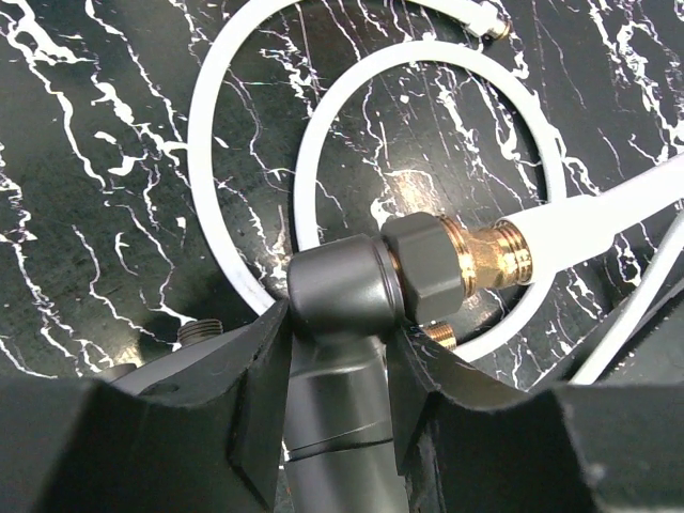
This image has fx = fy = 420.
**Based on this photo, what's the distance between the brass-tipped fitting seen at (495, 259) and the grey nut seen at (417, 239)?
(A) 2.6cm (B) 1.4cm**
A

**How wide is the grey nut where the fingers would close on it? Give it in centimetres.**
1.6cm

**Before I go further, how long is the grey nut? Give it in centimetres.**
2.9cm

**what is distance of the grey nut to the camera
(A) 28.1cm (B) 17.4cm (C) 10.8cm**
C

